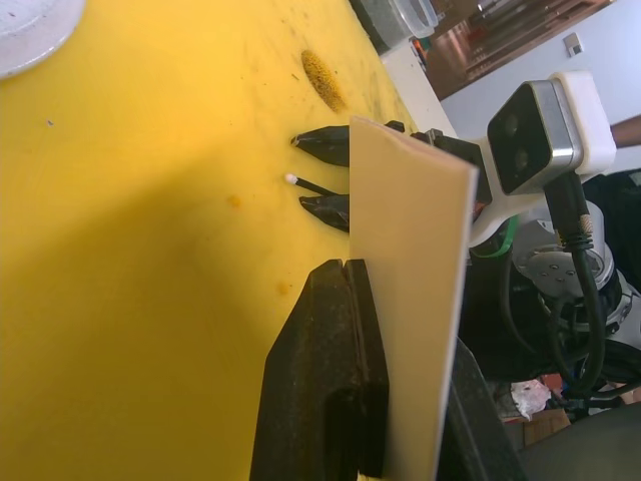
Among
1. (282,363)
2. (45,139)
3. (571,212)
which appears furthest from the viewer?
(571,212)

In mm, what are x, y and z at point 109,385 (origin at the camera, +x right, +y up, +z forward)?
(-48, -32, 90)

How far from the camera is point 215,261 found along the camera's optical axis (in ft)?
0.42

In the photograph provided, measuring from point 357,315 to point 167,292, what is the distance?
0.208 feet

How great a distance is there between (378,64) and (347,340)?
339 mm

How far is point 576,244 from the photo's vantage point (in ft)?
0.55

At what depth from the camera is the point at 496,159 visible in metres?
0.20

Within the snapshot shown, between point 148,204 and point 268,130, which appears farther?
point 268,130

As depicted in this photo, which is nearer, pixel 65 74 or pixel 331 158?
pixel 65 74

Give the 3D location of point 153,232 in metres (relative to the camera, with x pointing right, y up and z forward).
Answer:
(-0.047, 0.003, 0.112)

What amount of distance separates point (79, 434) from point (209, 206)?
0.243 ft

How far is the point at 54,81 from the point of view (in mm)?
105

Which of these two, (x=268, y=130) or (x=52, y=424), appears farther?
(x=268, y=130)

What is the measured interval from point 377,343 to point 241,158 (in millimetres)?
111

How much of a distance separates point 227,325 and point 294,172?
85mm

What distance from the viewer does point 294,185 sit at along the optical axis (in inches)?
7.02

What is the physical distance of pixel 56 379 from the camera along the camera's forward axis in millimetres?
82

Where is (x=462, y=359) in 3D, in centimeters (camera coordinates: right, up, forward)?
(2.3, -1.8, 6.3)

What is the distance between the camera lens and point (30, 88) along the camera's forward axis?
3.92 inches

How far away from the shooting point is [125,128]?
116 mm

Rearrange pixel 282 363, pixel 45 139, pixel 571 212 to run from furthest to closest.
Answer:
pixel 571 212 > pixel 45 139 > pixel 282 363

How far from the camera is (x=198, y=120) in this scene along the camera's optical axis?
14.3 cm

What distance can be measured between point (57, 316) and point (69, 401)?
18mm
